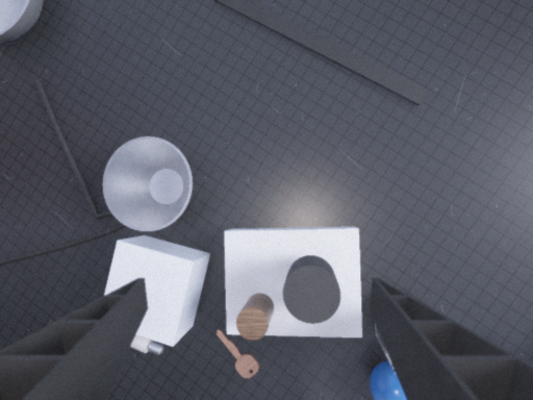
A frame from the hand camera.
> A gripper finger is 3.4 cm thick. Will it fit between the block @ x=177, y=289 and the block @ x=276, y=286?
no
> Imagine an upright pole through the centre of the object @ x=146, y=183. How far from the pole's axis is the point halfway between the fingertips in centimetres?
13.1
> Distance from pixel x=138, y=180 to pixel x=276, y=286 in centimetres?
16.5
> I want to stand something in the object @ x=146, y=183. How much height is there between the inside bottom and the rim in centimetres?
3.9
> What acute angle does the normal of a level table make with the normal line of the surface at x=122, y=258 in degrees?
0
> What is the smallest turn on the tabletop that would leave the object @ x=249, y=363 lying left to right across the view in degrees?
48
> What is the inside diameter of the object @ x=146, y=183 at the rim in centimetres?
7.8
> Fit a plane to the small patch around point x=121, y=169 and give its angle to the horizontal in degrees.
63
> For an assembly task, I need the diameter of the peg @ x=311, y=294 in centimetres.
4.1
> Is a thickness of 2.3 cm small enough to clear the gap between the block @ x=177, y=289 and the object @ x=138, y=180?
no
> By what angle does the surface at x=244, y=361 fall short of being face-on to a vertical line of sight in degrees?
1
